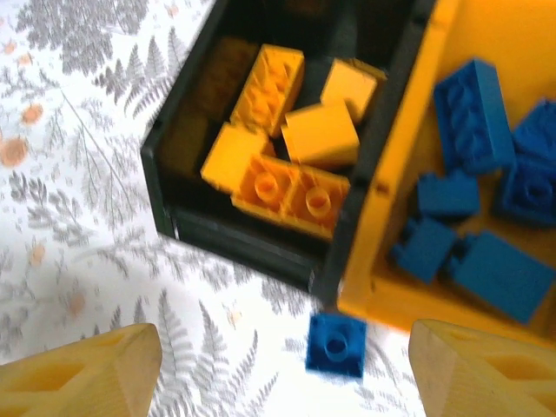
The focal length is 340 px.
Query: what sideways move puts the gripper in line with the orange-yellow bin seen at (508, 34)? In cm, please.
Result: right: 12.2 cm
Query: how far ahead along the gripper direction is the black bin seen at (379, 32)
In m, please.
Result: approximately 0.174 m
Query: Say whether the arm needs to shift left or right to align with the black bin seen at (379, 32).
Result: right
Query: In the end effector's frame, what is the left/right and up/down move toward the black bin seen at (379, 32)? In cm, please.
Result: right: 6.3 cm, up: 8.3 cm
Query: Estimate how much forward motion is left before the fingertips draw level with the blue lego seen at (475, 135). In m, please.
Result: approximately 0.120 m
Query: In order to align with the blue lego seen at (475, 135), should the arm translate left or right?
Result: right
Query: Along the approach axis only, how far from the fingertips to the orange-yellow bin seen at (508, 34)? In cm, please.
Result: approximately 13.1 cm
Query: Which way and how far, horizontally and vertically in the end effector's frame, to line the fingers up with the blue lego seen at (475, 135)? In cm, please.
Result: right: 11.0 cm, up: 2.9 cm
